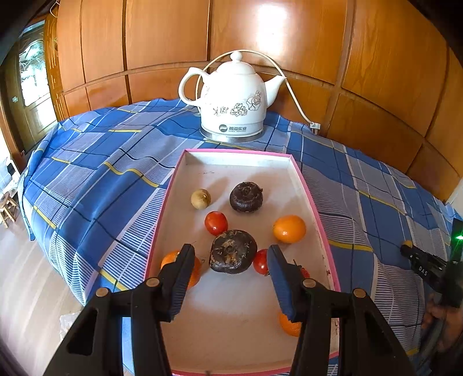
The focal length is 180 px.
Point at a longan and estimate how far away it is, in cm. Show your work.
Pixel: (200, 198)
Endpoints: (190, 199), (210, 199)
Span in pixels = 210 − 190 = 20 px
Real span ≈ 2.5 cm
Depth = focal length × real span ÷ span in pixels = 180 × 2.5 ÷ 20 = 22.5 cm
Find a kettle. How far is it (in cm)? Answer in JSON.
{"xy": [234, 98], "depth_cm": 30.1}
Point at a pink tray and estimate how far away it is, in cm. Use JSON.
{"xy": [311, 200], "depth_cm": 22.2}
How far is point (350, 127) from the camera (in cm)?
41.7
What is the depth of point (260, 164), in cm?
30.3
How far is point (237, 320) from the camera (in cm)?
14.4
